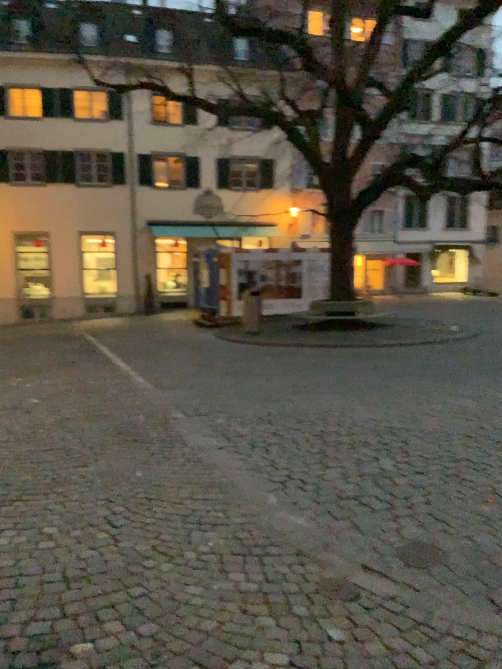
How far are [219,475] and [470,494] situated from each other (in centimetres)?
184

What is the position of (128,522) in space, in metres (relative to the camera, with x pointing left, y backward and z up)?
(0.75, -3.45, -1.21)

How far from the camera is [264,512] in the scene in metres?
3.70

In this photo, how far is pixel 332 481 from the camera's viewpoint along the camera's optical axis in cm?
422

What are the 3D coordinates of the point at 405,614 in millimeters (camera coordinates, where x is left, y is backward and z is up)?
(-727, -2607, -1344)

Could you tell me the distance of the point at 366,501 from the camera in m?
3.83

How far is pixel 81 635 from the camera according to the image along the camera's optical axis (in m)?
2.31

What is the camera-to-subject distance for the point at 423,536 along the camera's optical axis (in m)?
3.33

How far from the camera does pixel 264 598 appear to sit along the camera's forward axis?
2.68 meters

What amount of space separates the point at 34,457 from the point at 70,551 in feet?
5.93

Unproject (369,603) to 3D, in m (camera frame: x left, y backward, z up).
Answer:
(-0.57, -2.68, -1.33)

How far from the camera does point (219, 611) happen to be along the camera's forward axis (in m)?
2.54

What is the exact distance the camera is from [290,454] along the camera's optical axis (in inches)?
189

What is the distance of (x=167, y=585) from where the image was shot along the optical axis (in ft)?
8.98
